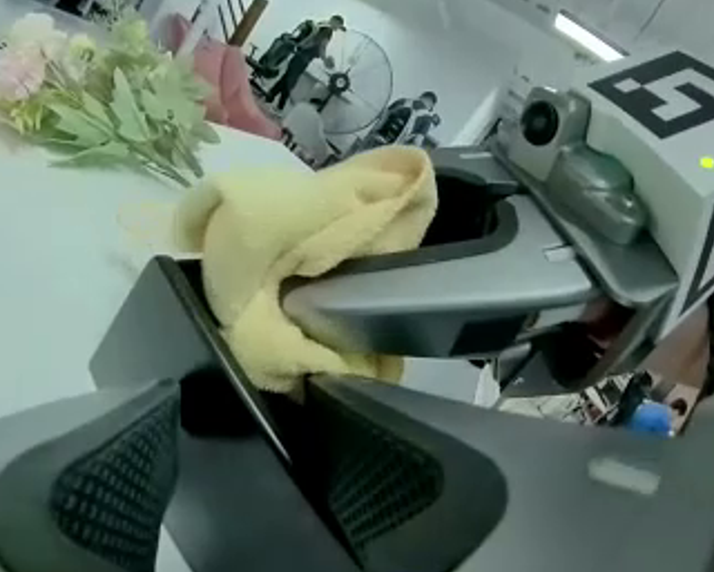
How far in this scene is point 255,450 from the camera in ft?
0.35

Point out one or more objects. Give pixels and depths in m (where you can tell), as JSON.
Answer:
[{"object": "cloth", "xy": [313, 251], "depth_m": 0.104}, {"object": "thin black panel", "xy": [268, 559]}]

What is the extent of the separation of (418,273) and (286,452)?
7.2cm

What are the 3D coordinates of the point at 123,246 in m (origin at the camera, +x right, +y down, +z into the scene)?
(-0.158, -0.023, 0.194)

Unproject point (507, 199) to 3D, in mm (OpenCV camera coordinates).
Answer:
(60, -31, 134)

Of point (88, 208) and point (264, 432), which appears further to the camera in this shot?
point (88, 208)

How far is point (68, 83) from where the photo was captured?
182 mm

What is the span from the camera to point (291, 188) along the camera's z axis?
101 millimetres

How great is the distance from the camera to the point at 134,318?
10.4 cm

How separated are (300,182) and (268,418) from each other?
77mm

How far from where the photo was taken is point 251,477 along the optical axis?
0.324ft

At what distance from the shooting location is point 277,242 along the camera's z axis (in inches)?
3.86

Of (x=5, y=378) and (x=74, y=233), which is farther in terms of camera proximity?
(x=74, y=233)

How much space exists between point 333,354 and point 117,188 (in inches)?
9.41

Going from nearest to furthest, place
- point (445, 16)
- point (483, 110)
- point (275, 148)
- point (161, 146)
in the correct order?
point (161, 146) < point (275, 148) < point (445, 16) < point (483, 110)

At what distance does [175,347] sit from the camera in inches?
3.96

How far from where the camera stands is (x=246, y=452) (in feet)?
0.34

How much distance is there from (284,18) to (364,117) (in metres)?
2.01
